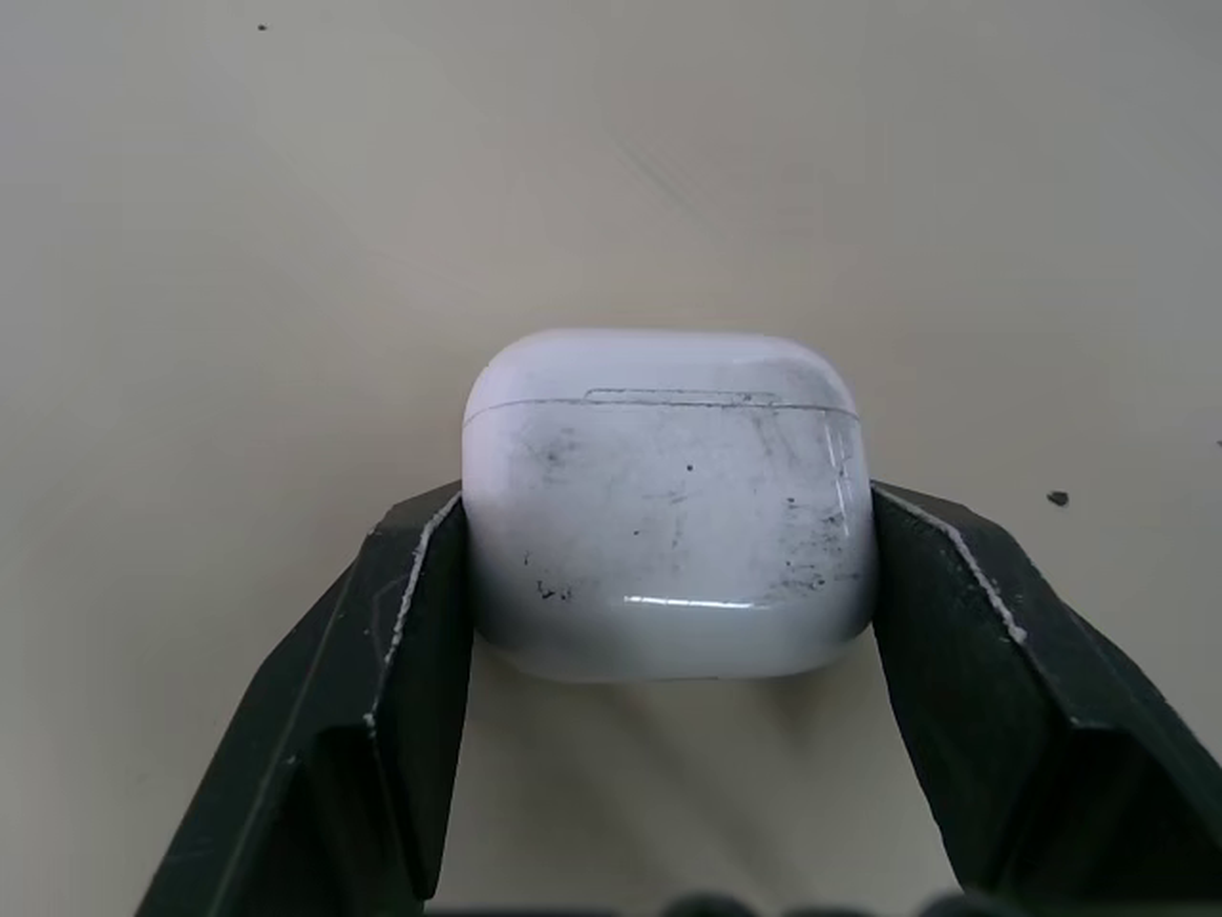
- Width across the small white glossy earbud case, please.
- I'd put it at 0.047 meters.
